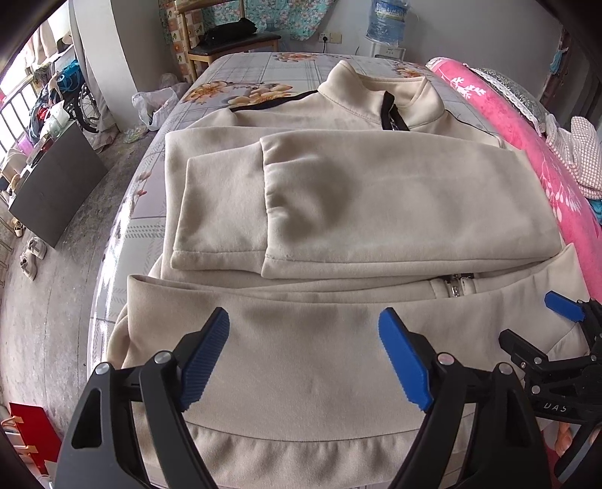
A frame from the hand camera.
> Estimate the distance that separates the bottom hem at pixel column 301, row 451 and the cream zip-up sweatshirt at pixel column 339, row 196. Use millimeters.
184 mm
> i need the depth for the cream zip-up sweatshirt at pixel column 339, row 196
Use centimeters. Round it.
18 cm
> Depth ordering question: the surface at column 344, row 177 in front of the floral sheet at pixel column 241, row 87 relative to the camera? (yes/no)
Yes
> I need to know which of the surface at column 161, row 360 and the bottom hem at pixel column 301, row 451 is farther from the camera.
The bottom hem at pixel column 301, row 451
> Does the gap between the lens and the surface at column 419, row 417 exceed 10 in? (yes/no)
No
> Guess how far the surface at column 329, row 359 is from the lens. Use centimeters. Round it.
13 cm
